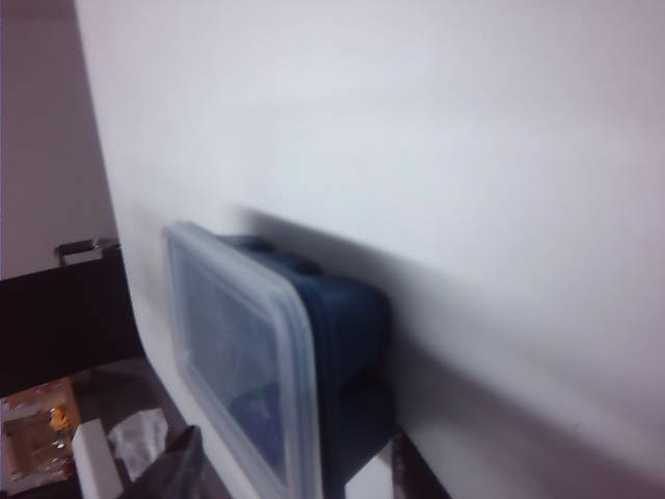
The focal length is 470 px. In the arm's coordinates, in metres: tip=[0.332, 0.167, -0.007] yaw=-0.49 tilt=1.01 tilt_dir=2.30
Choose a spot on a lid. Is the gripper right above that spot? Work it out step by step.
Lid: pixel (234, 355)
Spot straight below the gripper: (457, 371)
Offset right in the image ~ -0.058 m
Offset up in the image ~ -0.012 m (measured in the arm's xy plane; from this camera angle, the point appears above the landing spot)
Image right, in the arm's axes = (cos(yaw), sin(yaw)) = (cos(-0.49), sin(-0.49)) = (0.882, -0.471)
Image up, in the arm's axes = (-sin(yaw), cos(yaw)) = (0.471, 0.882)
Move = offset right * image right + offset up * image up = -0.058 * (0.882, -0.471) + (-0.012) * (0.471, 0.882) = (-0.057, 0.017) m
New position = tip + move = (0.332, 0.167) + (-0.057, 0.017) = (0.275, 0.184) m
Distance to move = sqrt((-0.057)**2 + 0.017**2) = 0.059 m
Lined up (within 0.02 m)? 0.059 >= 0.02, so no
